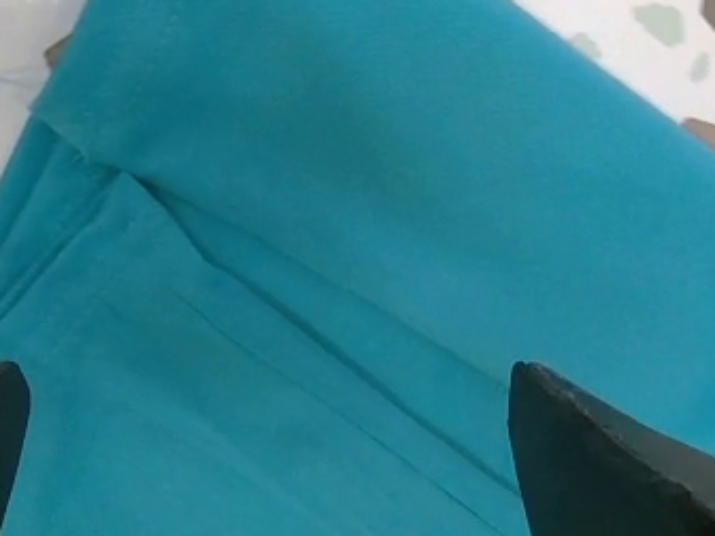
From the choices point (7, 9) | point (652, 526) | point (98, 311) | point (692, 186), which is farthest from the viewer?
point (692, 186)

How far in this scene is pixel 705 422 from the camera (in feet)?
0.851

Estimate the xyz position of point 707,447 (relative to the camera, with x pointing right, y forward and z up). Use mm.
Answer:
(108, 263, -55)

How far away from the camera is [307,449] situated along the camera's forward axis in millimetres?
232

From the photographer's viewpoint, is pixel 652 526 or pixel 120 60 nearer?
pixel 652 526

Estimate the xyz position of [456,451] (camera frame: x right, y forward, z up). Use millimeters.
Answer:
(28, 242, -53)

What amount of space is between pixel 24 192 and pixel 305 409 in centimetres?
9.3

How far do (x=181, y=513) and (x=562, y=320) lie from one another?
12.0 centimetres

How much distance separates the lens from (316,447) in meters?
0.232

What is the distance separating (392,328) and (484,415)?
39 millimetres

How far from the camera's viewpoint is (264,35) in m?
0.202

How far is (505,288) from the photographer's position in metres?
0.233

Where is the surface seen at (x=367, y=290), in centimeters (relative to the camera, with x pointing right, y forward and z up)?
(0.2, 22.5, -0.6)

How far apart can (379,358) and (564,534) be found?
114 mm

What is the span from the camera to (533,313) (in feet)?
0.778

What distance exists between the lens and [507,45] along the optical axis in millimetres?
218

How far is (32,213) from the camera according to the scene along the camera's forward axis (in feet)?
0.661

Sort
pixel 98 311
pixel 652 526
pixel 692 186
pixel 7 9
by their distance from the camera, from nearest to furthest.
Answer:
pixel 652 526 < pixel 7 9 < pixel 98 311 < pixel 692 186

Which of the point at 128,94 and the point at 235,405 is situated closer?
the point at 128,94

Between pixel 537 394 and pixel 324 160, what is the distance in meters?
0.100

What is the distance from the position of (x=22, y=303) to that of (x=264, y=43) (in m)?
0.090

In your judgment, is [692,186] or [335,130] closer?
[335,130]

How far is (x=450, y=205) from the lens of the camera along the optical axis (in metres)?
0.224
